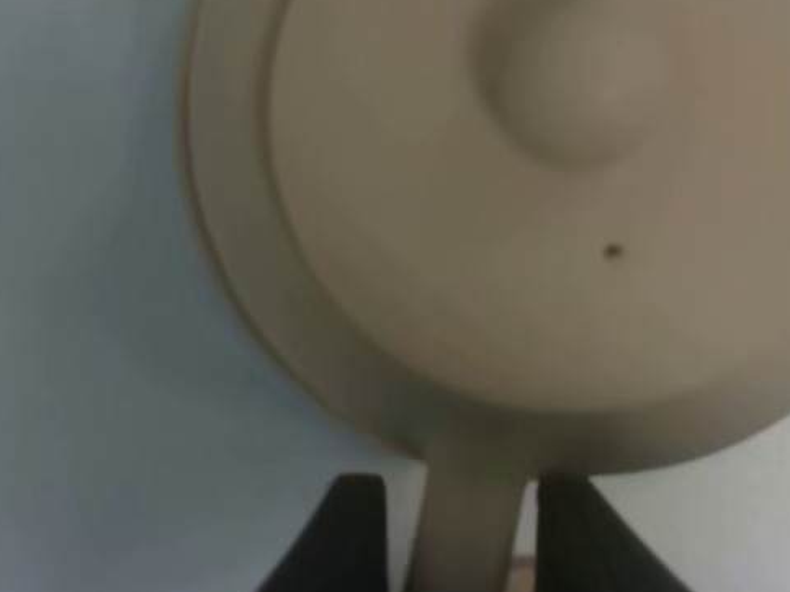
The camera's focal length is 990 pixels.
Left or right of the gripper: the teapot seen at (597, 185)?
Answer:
right
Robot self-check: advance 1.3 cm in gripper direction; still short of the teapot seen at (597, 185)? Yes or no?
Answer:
yes
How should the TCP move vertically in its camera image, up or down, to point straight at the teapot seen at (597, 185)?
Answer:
up
